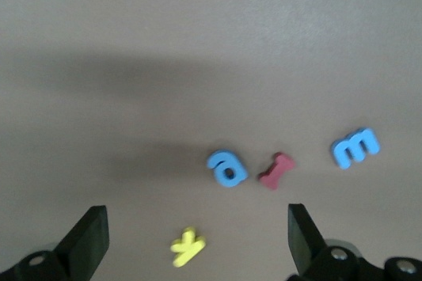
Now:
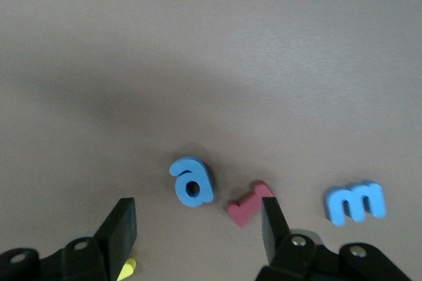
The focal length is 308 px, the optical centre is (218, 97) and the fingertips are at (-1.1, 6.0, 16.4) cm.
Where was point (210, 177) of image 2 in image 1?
[240, 160]
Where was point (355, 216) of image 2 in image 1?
[357, 157]
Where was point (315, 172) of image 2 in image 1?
[318, 133]
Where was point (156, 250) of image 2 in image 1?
[216, 226]
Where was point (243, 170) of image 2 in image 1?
[263, 147]
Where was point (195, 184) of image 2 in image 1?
[230, 169]
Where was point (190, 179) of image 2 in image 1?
[225, 167]
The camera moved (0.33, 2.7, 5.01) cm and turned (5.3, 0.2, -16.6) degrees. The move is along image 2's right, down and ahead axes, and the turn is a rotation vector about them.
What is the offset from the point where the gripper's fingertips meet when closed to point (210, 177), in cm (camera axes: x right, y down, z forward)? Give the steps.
Same point in image 1: (240, 160)
Lens distortion: small
Corrected for the turn = (240, 160) rotated by (-5.3, -0.2, 16.6) degrees = (216, 194)
Shift in y = 194 - 177 = 17 px
Pixels from centre = 194 - 97 = 97 px
Depth = (focal length × move down - pixels from centre × move ahead) / shift = (308 × 2.7 - 97 × 5.01) / 17 = (831.6 - 485.97) / 17 = 345.63 / 17 = 20.3 cm
Right of the camera = (x - centre x) × depth / focal length = (210 - 218) × 20.3 / 308 = -0.5 cm
Down from the camera = (y - centre y) × depth / focal length = (177 - 97) × 20.3 / 308 = 5.3 cm
From the fingertips = (right, down, depth) - fingertips = (-0.5, 5.3, 20.3) - (-1.1, 6.0, 16.4) = (0.6, -0.7, 3.9) cm
Between the fingers? no
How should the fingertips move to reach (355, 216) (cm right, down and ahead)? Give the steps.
Same point in image 1: (357, 157)
Lens distortion: small
Corrected for the turn = (357, 157) rotated by (-5.3, -0.2, 16.6) degrees = (332, 225)
Shift in x = 332 - 355 = -23 px
Pixels from centre = 332 - 218 = 114 px
Depth = (focal length × move right - pixels from centre × move ahead) / shift = (308 × 0.33 - 114 × 5.01) / (-23) = (101.64 - 571.14) / (-23) = -469.5 / (-23) = 20.4 cm
Right of the camera ≈ 9.2 cm
Down from the camera ≈ 8.0 cm
From the fingertips = (right, down, depth) - fingertips = (9.2, 8.0, 20.4) - (-1.1, 6.0, 16.4) = (10.3, 2.0, 4.0) cm
Between the fingers? no
